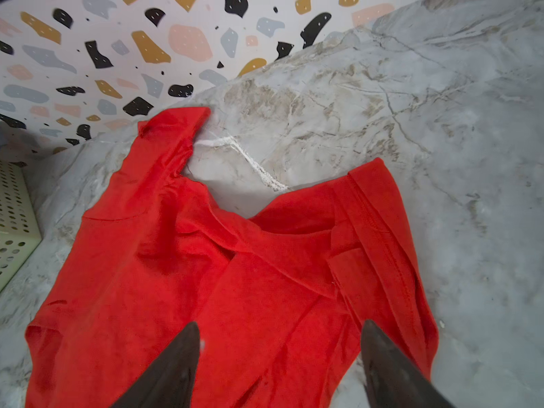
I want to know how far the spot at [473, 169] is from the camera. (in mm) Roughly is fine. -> Roughly 200 millimeters.
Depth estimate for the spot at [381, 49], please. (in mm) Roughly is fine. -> 279 millimeters or so.
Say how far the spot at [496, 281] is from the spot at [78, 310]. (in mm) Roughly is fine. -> Approximately 482 millimeters.
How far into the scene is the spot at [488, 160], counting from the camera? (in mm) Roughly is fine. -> Around 198 millimeters.
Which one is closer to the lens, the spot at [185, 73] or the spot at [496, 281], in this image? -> That's the spot at [496, 281].
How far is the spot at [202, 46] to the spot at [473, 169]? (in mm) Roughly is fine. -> Roughly 379 millimeters.
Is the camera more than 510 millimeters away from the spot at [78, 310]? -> no
